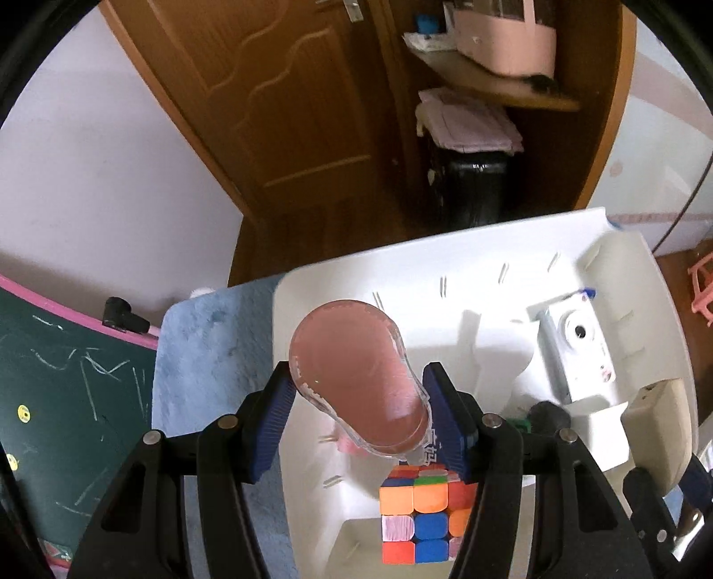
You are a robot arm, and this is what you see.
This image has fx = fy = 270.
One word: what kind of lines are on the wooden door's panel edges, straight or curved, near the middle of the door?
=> Curved
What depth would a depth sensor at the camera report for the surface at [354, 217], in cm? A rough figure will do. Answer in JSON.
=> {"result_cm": 117}
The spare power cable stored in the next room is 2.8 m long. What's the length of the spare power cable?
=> 2.8 m
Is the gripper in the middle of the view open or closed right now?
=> Partly open, holding something
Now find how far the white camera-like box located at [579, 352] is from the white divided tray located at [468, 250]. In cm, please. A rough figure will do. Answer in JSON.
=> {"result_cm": 13}
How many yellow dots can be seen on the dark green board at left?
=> Two
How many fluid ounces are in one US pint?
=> 16 fluid ounces
